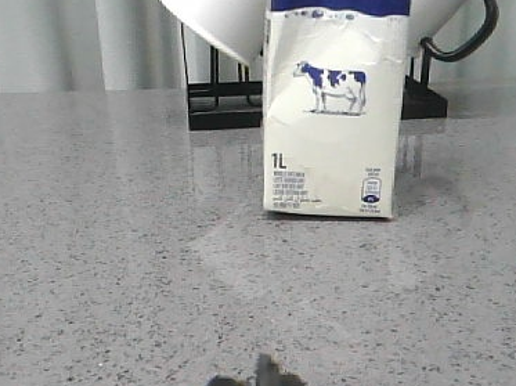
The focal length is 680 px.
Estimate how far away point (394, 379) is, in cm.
25.3
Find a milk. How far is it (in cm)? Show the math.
Position in the image: (339, 14)
Opposite edges: (265, 82), (401, 91)
Size in pixels = sqrt((401 - 265)**2 + (91 - 82)**2) = 136 px
True size ~ 7.1 cm
Distance = focal length * true size / size in pixels = 680 * 7.1 / 136 = 35.5 cm
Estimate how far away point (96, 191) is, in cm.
45.2
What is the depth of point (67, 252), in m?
0.36
